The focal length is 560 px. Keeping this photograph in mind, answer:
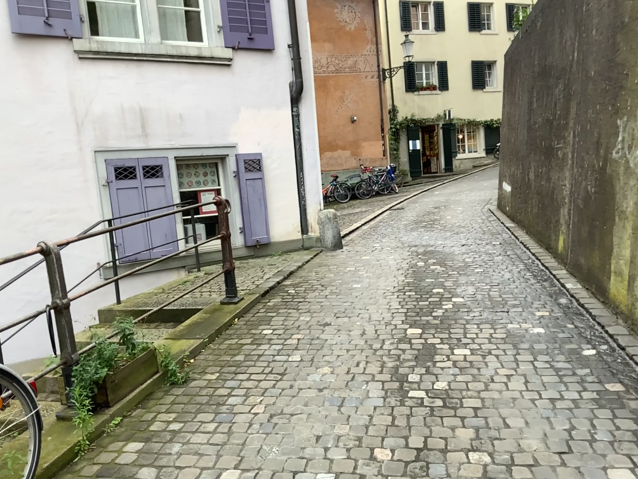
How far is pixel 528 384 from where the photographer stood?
3060 mm

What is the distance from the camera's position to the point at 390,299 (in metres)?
4.83

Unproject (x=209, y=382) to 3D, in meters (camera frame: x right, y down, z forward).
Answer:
(-0.67, 0.87, 3.41)

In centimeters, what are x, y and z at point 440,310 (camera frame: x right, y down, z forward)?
(96, 56, 442)

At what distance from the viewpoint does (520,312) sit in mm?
4223

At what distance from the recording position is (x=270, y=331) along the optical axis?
4245mm

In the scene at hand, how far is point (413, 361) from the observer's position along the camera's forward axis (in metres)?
3.50

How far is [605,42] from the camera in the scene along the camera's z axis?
456 centimetres

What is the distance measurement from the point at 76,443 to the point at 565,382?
255 cm

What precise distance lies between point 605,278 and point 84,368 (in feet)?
12.2

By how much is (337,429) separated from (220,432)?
588mm

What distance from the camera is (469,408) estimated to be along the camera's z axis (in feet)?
9.33

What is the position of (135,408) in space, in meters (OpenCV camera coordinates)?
(-1.03, 0.95, 3.12)

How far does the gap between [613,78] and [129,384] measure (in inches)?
162

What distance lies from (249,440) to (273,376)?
0.73 meters

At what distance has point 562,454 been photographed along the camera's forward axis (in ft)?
7.87

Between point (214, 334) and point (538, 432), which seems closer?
point (538, 432)

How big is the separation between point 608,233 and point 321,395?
2645 mm

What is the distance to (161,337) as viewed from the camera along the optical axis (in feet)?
12.7
